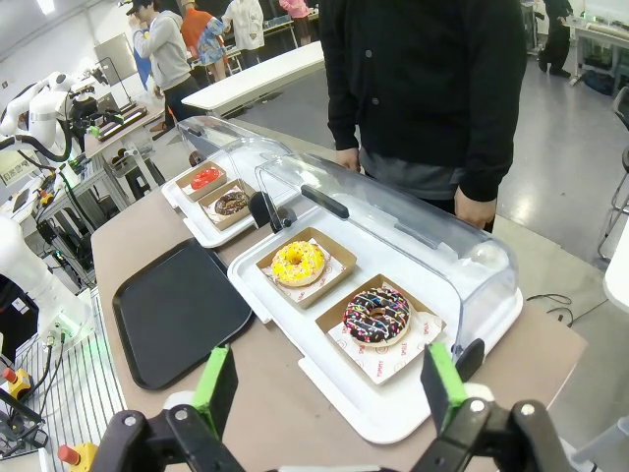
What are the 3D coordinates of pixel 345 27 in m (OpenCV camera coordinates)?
(0.062, -0.443, 0.629)

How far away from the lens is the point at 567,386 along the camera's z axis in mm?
1005

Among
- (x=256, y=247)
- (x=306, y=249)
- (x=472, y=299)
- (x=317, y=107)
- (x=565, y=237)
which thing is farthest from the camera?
(x=317, y=107)

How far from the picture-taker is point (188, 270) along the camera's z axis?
733 mm

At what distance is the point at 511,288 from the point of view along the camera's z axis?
40.5cm

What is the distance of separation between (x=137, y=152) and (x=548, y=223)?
236.1 centimetres

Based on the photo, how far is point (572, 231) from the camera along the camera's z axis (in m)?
1.507

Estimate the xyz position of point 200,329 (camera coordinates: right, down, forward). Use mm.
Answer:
(-206, 154, 599)

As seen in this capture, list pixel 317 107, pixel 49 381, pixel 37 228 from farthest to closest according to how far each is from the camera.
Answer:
pixel 317 107 → pixel 37 228 → pixel 49 381

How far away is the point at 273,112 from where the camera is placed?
12.686ft

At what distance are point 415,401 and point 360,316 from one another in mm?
141

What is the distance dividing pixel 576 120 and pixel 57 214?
418.5 cm

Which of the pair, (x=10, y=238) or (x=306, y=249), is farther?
(x=10, y=238)

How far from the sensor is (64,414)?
0.677m

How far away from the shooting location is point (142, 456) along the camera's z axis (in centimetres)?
8.4

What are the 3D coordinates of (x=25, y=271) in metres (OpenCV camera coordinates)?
(-0.794, 0.077, 0.733)

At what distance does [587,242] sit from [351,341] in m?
1.642

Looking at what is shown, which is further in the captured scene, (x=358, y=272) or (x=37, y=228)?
(x=37, y=228)

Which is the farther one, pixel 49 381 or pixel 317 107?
pixel 317 107

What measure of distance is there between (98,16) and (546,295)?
6.143m

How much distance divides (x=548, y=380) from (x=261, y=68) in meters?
2.147

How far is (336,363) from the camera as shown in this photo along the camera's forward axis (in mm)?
478

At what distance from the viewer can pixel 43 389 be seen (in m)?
0.737
